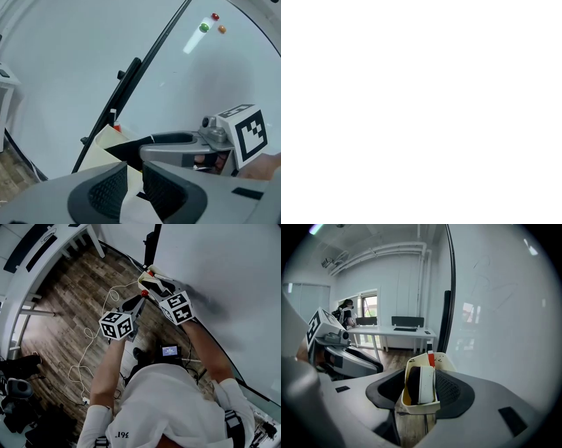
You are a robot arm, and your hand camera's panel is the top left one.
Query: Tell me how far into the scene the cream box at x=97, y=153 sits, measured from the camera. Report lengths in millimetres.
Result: 148
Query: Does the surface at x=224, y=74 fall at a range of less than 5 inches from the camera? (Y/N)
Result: N
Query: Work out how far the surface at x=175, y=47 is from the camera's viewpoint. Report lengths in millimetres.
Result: 256
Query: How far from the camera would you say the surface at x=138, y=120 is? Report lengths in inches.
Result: 10.2
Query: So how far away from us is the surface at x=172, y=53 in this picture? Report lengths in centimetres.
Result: 25.6
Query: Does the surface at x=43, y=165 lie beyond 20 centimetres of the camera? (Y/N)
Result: Y
